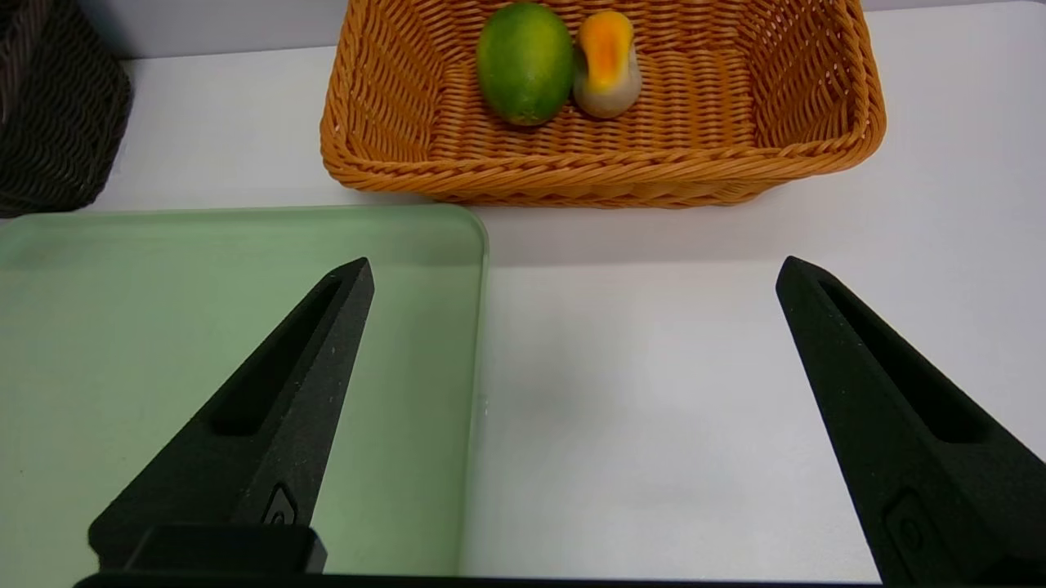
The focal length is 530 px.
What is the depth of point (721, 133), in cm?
36.4
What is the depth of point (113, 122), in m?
0.426
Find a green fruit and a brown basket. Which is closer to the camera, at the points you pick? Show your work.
Green fruit: at (525, 50), depth ≈ 32.9 cm
Brown basket: at (757, 115), depth ≈ 36.2 cm
Compare the depths: 32.9 < 36.2
Closer to the camera: green fruit
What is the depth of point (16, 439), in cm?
33.3
